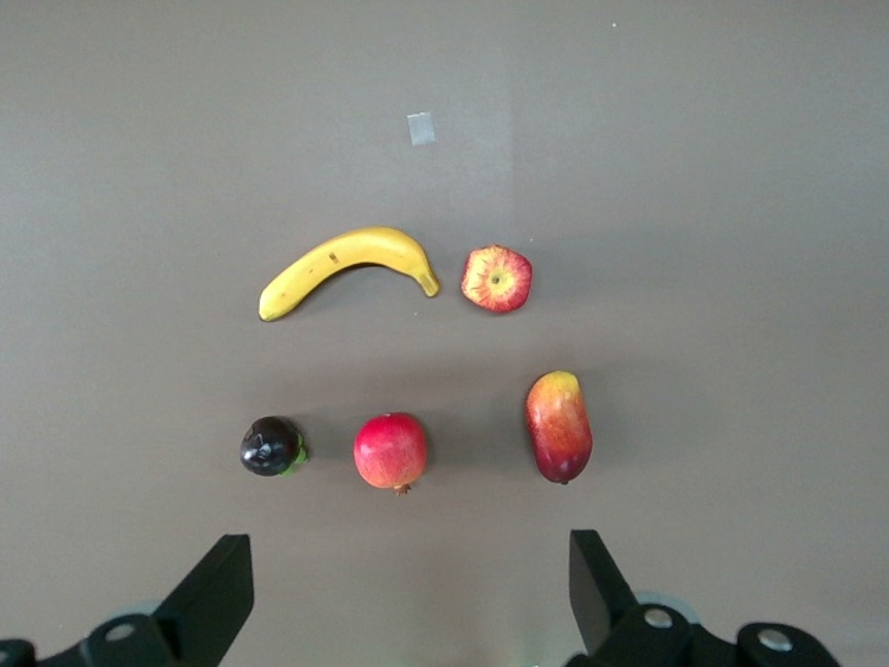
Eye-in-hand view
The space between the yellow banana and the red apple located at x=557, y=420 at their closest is 14.1 centimeters.
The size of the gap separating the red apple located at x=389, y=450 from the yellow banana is 12.1 centimeters.
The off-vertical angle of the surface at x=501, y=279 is 84°.
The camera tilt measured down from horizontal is 79°.
